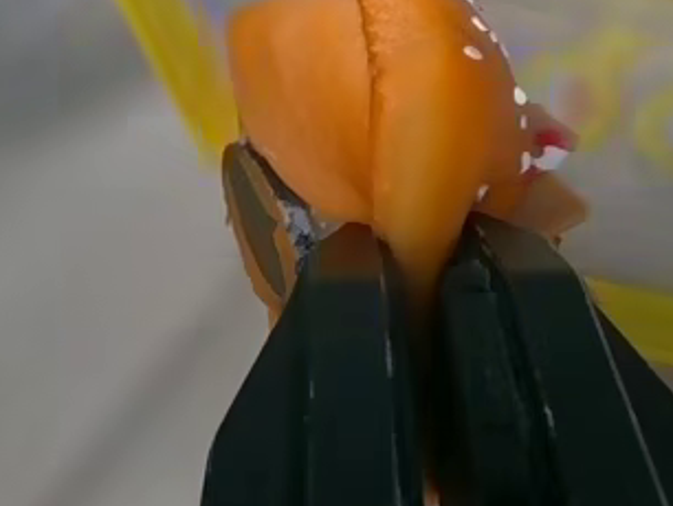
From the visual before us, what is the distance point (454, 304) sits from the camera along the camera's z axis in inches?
2.93

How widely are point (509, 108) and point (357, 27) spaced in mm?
18

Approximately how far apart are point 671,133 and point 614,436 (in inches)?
3.85

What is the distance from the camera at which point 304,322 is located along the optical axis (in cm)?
7.1

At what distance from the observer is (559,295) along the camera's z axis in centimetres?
7.3

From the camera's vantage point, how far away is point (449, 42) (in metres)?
0.083

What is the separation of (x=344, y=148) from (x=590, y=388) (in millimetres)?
34

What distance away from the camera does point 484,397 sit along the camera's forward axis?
6.7 cm

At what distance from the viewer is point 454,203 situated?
82mm

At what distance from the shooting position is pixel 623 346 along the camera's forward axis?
7.0cm

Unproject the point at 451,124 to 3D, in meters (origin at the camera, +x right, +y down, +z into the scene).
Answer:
(0.011, -0.012, 0.081)

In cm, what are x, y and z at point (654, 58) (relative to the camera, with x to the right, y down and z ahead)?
(5.9, -3.6, 15.5)

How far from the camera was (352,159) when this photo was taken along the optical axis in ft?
0.279

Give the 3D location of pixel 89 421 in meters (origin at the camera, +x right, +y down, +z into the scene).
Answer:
(-0.041, 0.028, 0.148)

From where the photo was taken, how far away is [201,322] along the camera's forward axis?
0.151 metres
